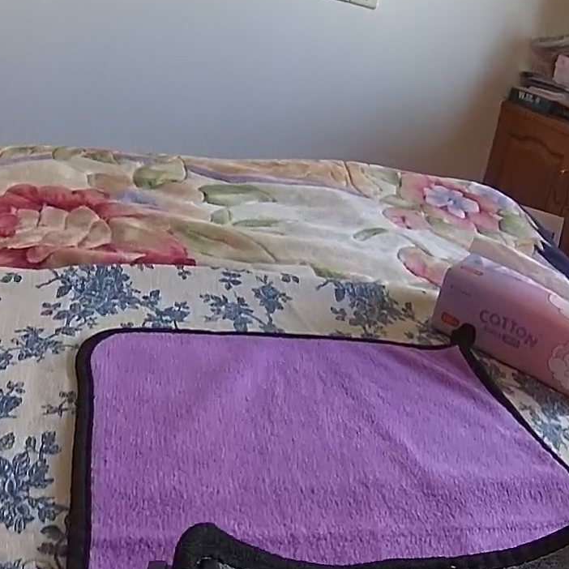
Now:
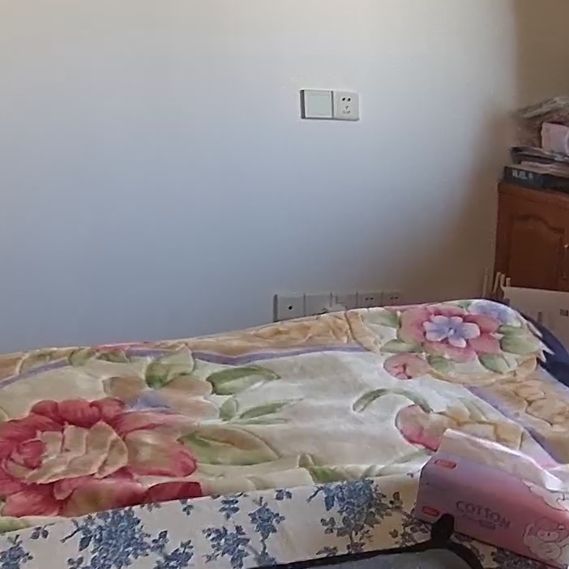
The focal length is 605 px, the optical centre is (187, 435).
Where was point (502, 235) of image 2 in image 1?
[497, 151]
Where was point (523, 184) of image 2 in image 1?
[528, 106]
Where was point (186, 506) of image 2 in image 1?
[182, 272]
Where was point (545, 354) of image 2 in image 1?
[542, 243]
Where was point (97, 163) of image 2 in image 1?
[101, 0]
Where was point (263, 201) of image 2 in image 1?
[264, 66]
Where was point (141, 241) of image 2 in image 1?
[132, 83]
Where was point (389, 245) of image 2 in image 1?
[383, 134]
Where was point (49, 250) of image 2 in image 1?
[35, 79]
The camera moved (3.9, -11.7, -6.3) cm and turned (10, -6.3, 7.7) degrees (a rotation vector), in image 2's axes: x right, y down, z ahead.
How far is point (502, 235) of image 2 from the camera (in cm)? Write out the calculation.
Same point in image 1: (497, 151)
Lens distortion: too large to triangulate
Depth ≈ 168.0 cm
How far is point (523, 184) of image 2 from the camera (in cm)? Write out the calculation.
Same point in image 1: (528, 106)
Lens distortion: too large to triangulate
Depth ≈ 152.0 cm
